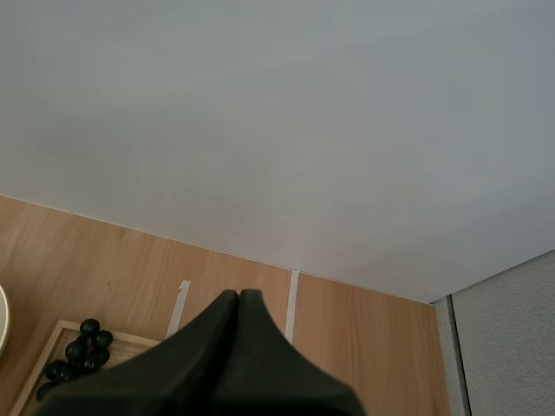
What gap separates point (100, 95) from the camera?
299 mm

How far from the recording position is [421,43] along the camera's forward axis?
22.6cm

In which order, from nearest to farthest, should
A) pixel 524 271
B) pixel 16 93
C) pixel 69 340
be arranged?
pixel 16 93 < pixel 69 340 < pixel 524 271

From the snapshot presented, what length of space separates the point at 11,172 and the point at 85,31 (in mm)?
277

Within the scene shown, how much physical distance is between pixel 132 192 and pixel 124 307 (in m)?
0.157

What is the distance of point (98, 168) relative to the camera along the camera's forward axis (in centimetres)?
39.5

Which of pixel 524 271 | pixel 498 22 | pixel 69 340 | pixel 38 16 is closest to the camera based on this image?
pixel 498 22

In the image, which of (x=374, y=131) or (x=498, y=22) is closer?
(x=498, y=22)

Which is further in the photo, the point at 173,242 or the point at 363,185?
the point at 173,242

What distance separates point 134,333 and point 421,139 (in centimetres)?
41.2

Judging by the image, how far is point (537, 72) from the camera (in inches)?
9.15

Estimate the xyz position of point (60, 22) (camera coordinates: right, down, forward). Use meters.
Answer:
(-0.162, -0.140, 0.246)

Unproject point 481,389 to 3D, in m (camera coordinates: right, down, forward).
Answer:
(0.294, 0.259, 0.484)

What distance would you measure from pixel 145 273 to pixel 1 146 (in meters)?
0.231

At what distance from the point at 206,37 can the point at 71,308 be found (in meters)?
0.383

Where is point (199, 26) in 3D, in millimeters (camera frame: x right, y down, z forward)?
(-57, -131, 235)

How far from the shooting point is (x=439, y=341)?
56.7cm

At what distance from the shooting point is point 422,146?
0.990 feet

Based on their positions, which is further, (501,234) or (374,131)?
(501,234)

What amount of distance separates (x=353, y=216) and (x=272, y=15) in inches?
9.78

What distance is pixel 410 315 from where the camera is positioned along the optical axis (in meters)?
0.577

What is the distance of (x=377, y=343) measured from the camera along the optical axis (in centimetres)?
53.2

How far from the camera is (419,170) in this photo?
32.7 centimetres
